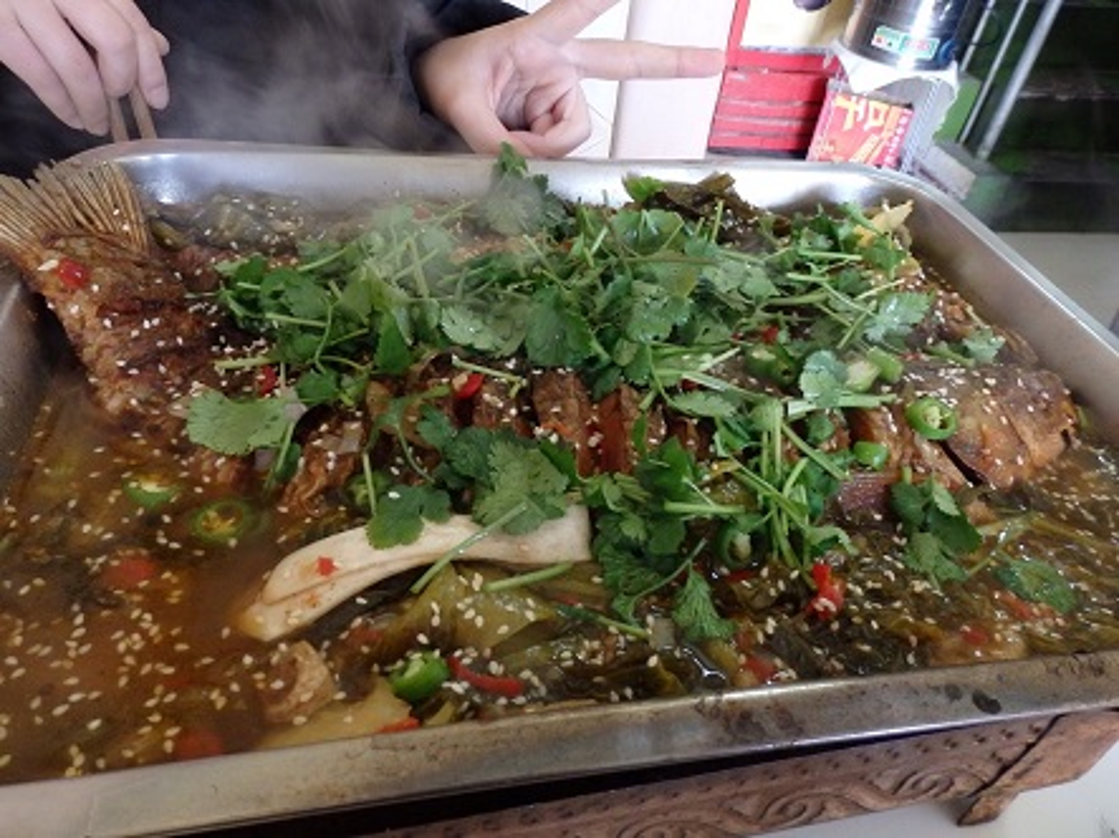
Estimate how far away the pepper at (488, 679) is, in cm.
21.4
